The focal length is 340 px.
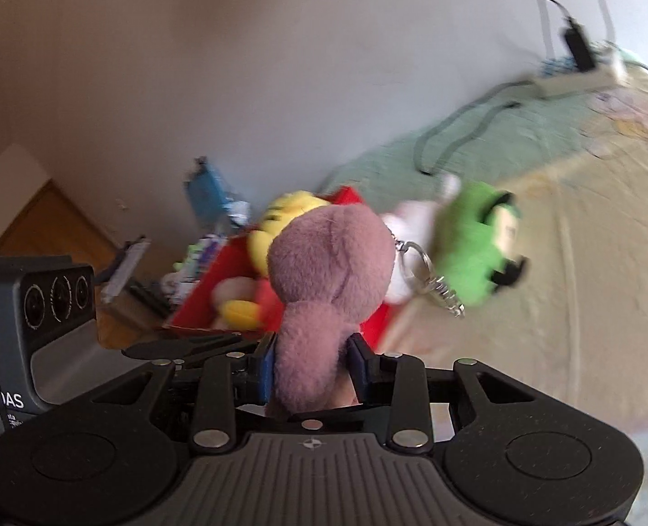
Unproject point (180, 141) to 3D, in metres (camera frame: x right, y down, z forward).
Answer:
(-0.514, -0.438, 1.091)

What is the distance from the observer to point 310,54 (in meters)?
0.665

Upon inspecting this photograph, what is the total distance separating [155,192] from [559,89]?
5.251 ft

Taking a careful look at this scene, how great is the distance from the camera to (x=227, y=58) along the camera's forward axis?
75.1cm

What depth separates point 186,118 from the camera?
99.2 cm

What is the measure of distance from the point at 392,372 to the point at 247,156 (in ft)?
3.365

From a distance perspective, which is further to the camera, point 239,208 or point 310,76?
point 239,208

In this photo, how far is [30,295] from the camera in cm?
9.6

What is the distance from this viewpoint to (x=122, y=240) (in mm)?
2273

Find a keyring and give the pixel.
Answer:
(421,262)

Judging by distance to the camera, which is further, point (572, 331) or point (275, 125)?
point (275, 125)

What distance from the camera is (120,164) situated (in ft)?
4.639

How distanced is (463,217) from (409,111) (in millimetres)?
499

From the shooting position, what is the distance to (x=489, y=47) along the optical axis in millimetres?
492

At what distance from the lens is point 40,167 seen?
207.3 cm

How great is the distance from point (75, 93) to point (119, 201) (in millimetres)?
785

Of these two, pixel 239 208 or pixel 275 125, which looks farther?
pixel 239 208

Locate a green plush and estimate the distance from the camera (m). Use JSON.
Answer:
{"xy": [476, 244], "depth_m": 0.270}

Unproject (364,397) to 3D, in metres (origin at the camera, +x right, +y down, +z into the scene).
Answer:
(0.013, 0.041, 0.098)
